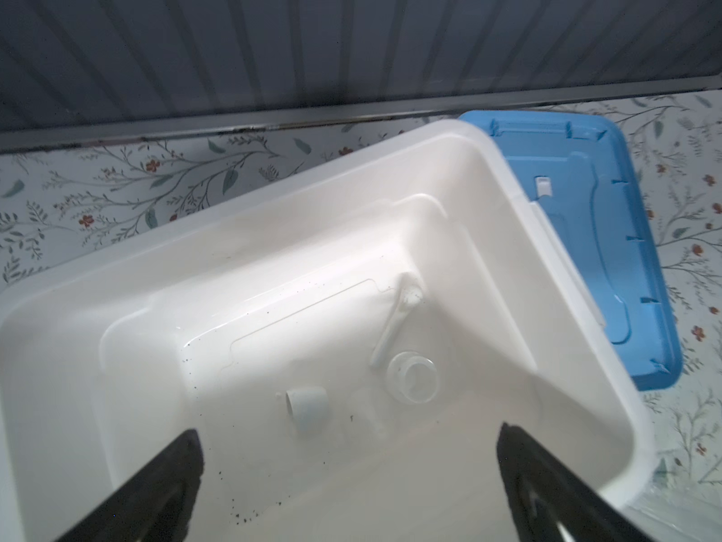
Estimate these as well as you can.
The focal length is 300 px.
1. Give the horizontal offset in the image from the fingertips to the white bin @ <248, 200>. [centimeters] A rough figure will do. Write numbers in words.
Six centimetres left.
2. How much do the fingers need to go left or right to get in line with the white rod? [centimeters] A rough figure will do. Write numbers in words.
Five centimetres right.
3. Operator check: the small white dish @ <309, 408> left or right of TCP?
Left.
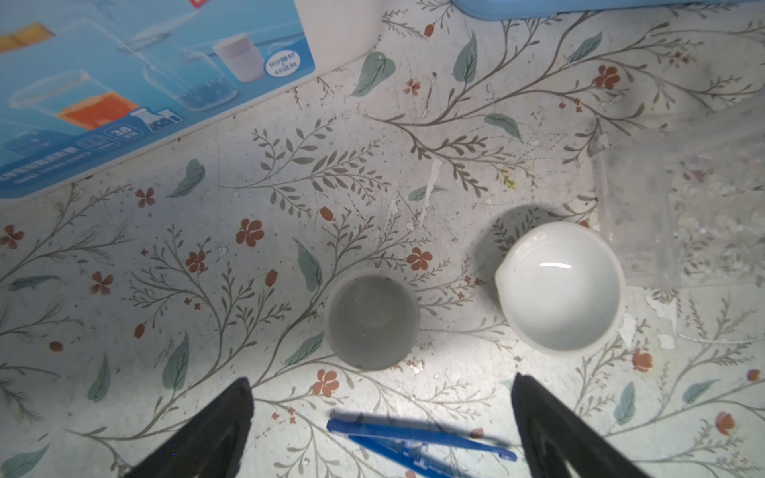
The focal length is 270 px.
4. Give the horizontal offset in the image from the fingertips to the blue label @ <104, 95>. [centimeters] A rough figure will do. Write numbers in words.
Twelve centimetres left.
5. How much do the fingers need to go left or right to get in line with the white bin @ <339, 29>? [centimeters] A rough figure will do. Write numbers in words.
Two centimetres left.
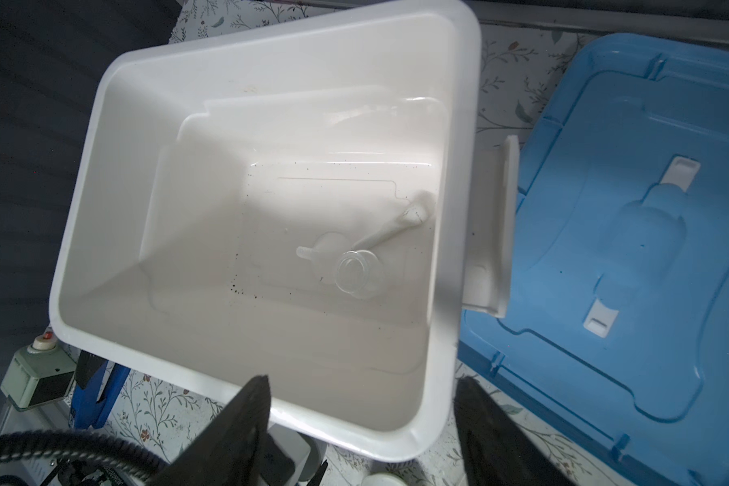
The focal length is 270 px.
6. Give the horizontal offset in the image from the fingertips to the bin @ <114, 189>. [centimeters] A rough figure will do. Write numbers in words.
Twenty-three centimetres left.
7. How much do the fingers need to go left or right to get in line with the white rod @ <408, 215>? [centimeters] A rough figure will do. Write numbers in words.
Five centimetres right.
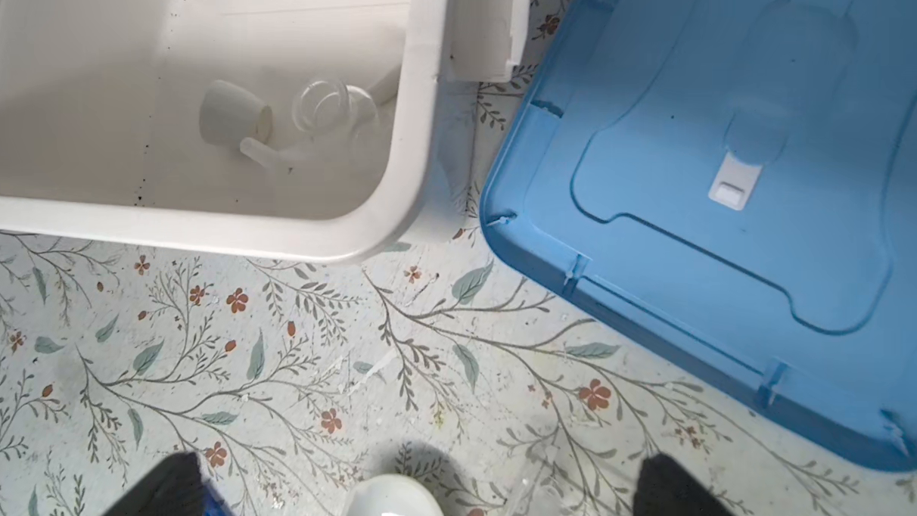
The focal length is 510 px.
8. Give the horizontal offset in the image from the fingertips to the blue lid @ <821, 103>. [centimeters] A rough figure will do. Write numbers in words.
Twenty-two centimetres right.
